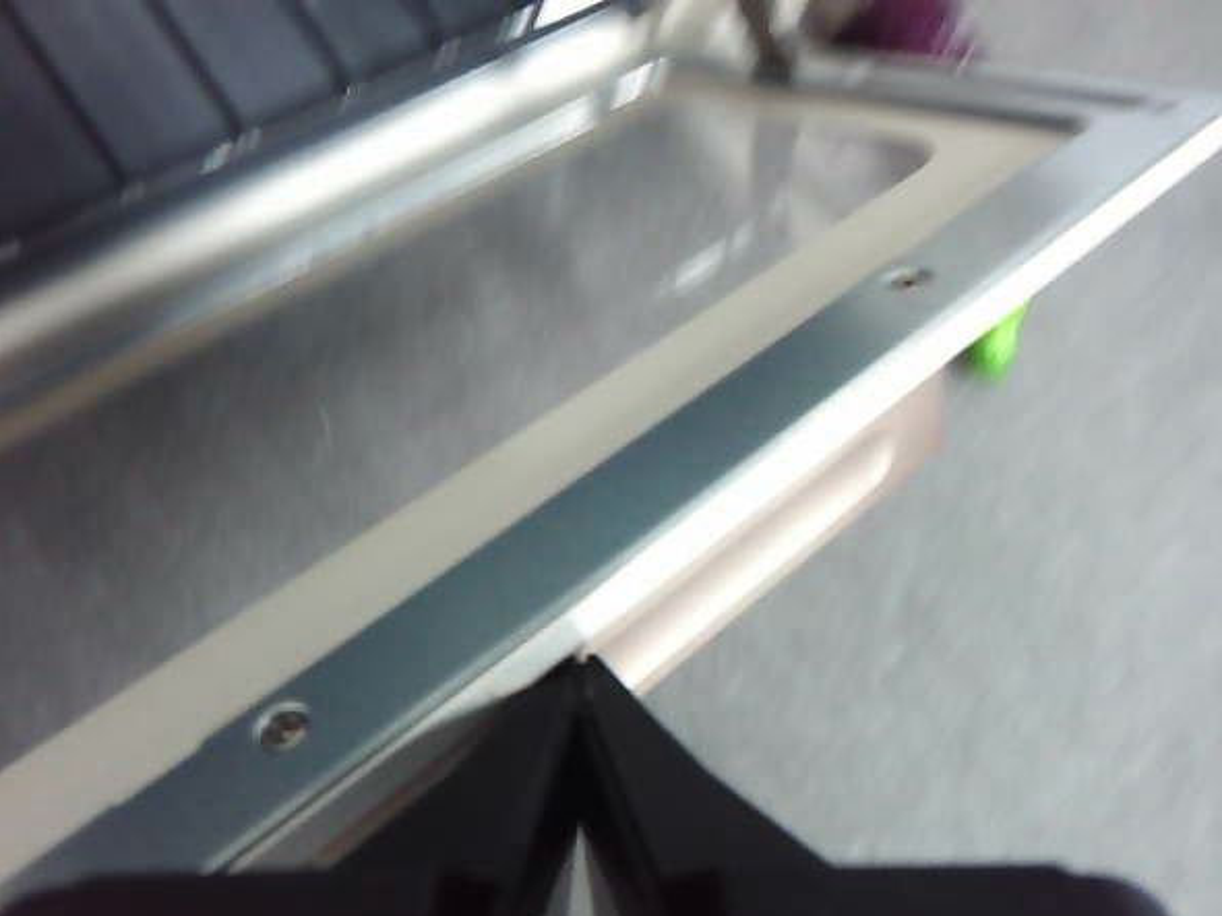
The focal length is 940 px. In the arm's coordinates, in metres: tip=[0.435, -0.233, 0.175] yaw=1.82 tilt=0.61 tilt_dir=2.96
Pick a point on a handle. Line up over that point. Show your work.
Handle: at (786, 548)
Where the gripper would land: (430, 701)
Gap right in the image ≈ 0.050 m
Gap up in the image ≈ 0.029 m
Image right, in the arm's axes = (cos(yaw), sin(yaw)) = (cos(1.82), sin(1.82)) = (-0.247, 0.969)
Image up, in the arm's axes = (-sin(yaw), cos(yaw)) = (-0.969, -0.247)
Move = gap right × image right + gap up × image up = 0.050 × (-0.247, 0.969) + 0.029 × (-0.969, -0.247) = (-0.040, 0.041) m
New position = tip + move = (0.435, -0.233) + (-0.040, 0.041) = (0.395, -0.192) m
Distance to move = √((-0.040)² + 0.041²) = 0.057 m
Lined up already (within 0.02 m)? 0.057 ≥ 0.02, so no
